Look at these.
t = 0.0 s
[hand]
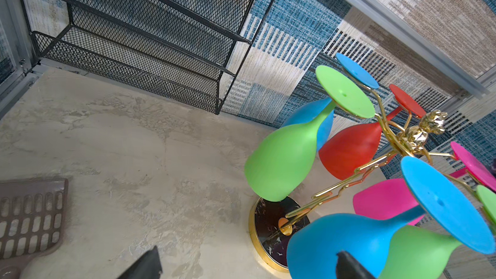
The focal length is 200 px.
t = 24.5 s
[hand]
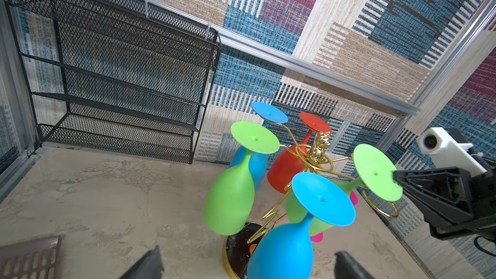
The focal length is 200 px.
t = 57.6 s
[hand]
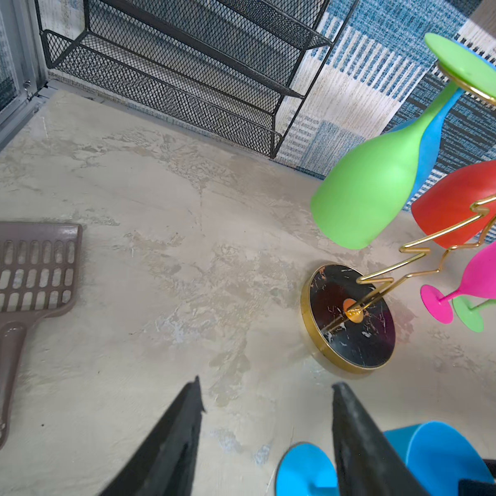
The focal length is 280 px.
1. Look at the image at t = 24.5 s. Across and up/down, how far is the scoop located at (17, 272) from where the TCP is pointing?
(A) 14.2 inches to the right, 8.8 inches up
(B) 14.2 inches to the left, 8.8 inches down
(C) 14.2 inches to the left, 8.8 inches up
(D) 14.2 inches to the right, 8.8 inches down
B
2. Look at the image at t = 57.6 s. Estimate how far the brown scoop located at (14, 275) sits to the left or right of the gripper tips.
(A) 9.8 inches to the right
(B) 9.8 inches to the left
B
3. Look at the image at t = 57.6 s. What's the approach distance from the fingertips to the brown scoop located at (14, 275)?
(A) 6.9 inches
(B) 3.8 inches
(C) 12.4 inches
A
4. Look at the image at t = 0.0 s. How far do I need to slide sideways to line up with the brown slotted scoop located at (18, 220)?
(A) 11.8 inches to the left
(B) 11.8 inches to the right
A
